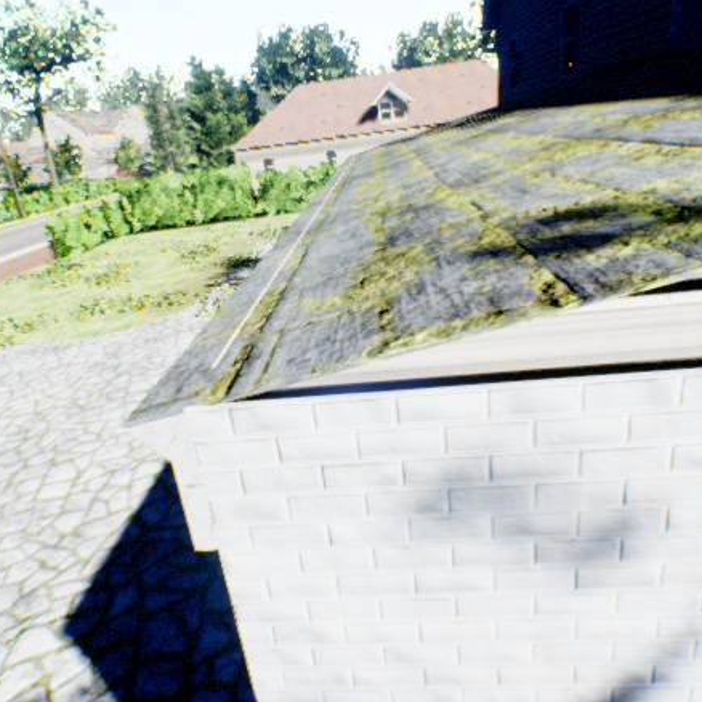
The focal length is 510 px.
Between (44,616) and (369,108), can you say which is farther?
(369,108)

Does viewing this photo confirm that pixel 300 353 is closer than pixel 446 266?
Yes

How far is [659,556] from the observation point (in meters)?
1.23

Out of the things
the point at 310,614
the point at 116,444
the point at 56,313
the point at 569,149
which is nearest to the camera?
the point at 310,614

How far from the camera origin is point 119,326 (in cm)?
1293

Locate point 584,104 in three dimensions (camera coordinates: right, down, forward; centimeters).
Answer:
(207, -219, 443)

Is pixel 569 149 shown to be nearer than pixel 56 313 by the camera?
Yes

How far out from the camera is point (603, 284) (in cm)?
103

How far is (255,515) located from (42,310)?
1675cm

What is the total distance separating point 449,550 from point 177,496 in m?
5.91

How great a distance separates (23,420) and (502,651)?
9562 millimetres

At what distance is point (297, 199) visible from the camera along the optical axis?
2757cm

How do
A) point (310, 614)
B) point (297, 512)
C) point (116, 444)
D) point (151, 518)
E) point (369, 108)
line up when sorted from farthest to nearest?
point (369, 108), point (116, 444), point (151, 518), point (310, 614), point (297, 512)

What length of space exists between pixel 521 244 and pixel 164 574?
5.28m

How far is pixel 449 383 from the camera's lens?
107 cm

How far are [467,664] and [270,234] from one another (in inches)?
869

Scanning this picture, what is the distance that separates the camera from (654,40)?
7.96 m

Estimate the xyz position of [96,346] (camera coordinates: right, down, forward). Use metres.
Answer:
(-5.88, -0.13, 11.72)

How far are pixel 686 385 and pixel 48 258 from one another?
2615 centimetres

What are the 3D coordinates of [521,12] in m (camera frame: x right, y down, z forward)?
(5.05, -10.05, 14.48)

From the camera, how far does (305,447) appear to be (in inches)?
45.4

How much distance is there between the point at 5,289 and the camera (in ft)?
60.5

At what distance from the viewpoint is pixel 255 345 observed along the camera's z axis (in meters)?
1.36
